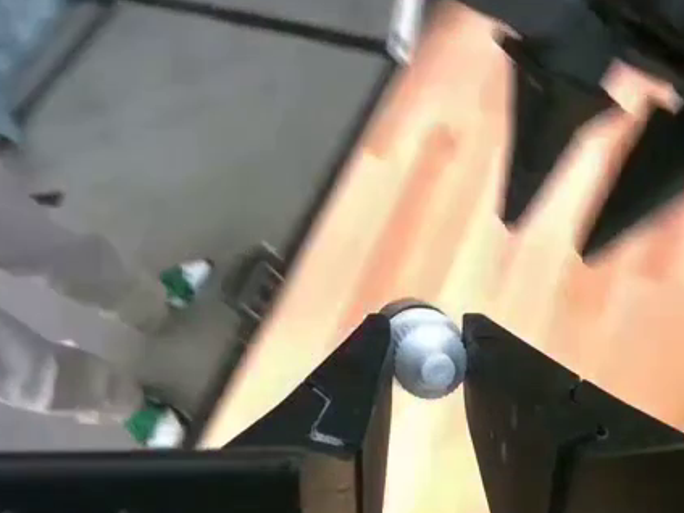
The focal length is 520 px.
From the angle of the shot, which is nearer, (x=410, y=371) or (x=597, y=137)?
(x=410, y=371)

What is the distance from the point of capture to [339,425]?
0.06 m

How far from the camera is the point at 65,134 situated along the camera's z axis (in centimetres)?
193.4

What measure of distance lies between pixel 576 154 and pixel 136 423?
1221mm

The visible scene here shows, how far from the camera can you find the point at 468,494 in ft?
1.30

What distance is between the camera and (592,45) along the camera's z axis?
16.0 centimetres

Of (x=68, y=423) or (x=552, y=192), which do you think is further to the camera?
(x=68, y=423)

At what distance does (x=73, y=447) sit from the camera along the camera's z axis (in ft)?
4.68

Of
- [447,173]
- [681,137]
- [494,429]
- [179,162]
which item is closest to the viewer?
[494,429]

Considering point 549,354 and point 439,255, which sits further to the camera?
point 439,255

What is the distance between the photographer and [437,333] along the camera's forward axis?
0.10m

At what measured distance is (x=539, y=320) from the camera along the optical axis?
43.6 centimetres

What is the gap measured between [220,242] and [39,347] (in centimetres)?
60.1

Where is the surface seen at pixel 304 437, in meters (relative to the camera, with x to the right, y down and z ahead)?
(-0.004, 0.021, 0.061)

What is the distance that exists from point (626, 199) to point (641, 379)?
24.5 centimetres

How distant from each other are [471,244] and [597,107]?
31.2cm

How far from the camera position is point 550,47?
0.16 m

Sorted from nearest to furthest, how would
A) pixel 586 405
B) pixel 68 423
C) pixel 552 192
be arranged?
pixel 586 405
pixel 552 192
pixel 68 423

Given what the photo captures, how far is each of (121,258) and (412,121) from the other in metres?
0.98

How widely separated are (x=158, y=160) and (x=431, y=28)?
1.36m

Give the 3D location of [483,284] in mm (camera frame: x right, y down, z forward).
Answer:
(127, 25, 460)

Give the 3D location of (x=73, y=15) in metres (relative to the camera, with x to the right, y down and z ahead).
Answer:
(-1.097, -0.991, 2.221)

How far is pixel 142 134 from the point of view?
72.40 inches
